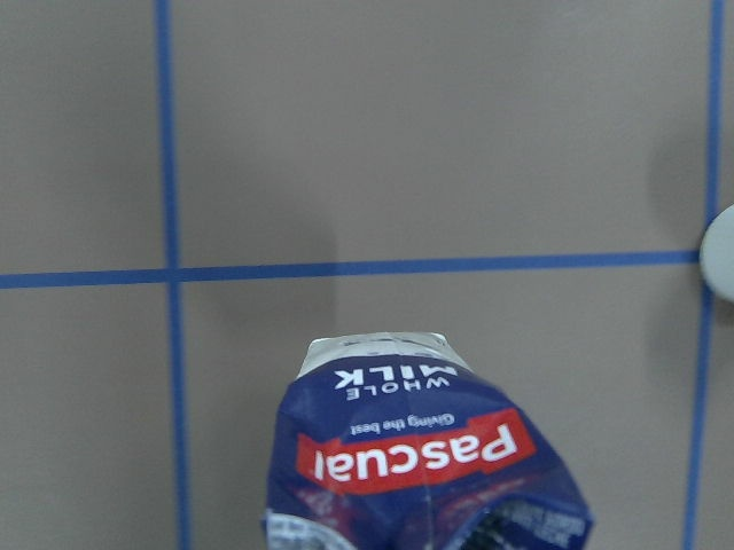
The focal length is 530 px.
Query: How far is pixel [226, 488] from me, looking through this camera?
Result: 406 mm.
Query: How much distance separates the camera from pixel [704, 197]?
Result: 401 mm.
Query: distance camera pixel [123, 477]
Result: 401 mm.
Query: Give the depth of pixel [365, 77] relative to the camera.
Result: 379 mm.
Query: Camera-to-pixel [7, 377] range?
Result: 389 mm.
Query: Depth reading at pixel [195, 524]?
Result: 408 mm.
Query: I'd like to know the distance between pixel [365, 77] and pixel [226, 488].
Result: 322 mm.
